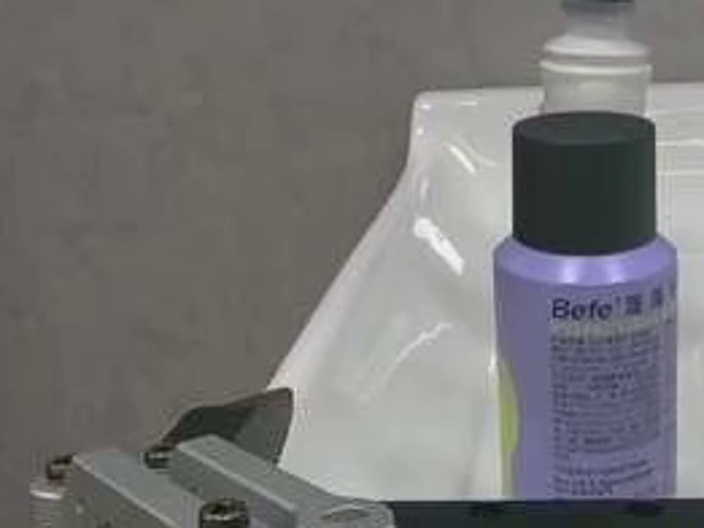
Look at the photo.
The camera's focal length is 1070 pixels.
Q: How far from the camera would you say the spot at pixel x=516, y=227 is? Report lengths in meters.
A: 0.245 meters
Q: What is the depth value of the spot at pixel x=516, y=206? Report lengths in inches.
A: 9.6 inches
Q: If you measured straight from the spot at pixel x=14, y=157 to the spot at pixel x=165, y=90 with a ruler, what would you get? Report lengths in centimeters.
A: 10.6 centimeters
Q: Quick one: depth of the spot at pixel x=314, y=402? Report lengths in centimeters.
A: 30.5 centimeters
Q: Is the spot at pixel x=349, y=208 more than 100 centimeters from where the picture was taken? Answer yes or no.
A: no
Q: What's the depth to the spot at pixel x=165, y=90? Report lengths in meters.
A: 0.618 meters
